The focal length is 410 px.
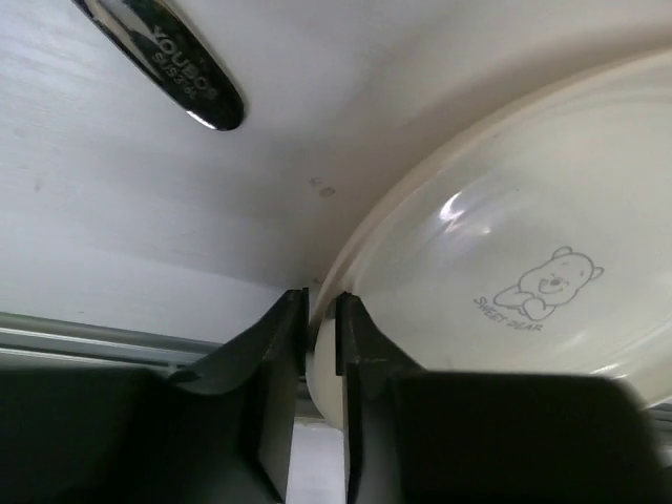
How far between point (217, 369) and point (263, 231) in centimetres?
6.1

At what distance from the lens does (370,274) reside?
146mm

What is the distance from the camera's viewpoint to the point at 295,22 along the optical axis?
3.67 inches

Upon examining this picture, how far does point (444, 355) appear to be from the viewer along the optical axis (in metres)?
0.184

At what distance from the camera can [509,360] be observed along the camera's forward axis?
7.63 inches

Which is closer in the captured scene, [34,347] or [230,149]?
[230,149]

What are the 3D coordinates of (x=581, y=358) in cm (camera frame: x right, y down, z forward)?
(12.0, 5.0, 20.0)

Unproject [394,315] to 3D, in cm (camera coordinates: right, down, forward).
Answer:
(2.3, 2.3, 16.2)

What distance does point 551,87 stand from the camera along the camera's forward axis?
0.111 metres

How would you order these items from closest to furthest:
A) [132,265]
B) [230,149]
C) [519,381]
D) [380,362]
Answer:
[519,381] → [380,362] → [230,149] → [132,265]

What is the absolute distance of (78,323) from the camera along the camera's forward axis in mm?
151

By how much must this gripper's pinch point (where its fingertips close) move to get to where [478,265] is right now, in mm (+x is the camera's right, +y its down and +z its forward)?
(58, -13, 1)

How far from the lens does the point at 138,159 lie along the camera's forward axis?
111mm

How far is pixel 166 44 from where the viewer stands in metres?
0.090

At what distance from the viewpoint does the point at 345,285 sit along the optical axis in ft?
0.476

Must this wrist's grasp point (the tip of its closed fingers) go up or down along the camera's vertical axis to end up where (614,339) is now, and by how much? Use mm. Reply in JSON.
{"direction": "down", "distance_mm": 23}

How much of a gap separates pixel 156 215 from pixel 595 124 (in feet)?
0.434

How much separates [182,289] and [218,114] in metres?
0.069

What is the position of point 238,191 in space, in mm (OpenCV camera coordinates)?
(-29, -19, 122)

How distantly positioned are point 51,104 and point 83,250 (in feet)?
0.156

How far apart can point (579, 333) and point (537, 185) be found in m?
0.094

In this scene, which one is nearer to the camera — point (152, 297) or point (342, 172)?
point (342, 172)

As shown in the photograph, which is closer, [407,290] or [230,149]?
[230,149]

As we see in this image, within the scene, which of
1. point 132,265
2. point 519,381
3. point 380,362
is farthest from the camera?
point 132,265

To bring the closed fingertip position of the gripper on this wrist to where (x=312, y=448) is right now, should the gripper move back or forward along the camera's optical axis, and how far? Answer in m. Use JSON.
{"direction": "forward", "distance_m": 0.084}

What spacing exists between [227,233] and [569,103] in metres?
0.107

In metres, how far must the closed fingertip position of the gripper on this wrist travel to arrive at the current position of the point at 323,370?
0.028
